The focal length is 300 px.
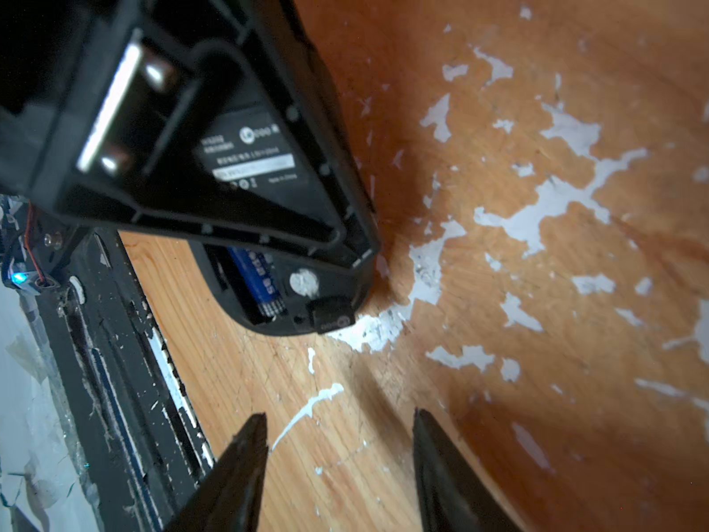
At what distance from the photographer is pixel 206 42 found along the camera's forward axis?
53mm

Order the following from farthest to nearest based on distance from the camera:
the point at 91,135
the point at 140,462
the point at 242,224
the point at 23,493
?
the point at 23,493 > the point at 140,462 > the point at 242,224 > the point at 91,135

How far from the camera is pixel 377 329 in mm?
125

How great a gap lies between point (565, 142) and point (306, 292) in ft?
0.32

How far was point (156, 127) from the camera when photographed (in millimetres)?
63

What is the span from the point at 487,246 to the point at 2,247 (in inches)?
16.81

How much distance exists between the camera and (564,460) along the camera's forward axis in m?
0.10

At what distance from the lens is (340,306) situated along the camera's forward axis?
104mm

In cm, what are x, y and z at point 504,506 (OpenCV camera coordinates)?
(5.1, 7.6, 10.5)

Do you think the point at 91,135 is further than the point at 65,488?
No

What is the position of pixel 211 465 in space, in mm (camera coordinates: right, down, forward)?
(-80, 104, 165)

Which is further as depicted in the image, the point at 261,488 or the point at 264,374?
the point at 264,374

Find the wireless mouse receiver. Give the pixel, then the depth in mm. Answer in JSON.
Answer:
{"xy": [331, 316], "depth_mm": 104}

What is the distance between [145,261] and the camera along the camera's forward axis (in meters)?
0.19

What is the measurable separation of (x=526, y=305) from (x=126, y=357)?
23.9cm

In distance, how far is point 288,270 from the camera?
10.0 centimetres

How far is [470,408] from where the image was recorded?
110 millimetres

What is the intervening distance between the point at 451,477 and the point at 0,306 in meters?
0.42
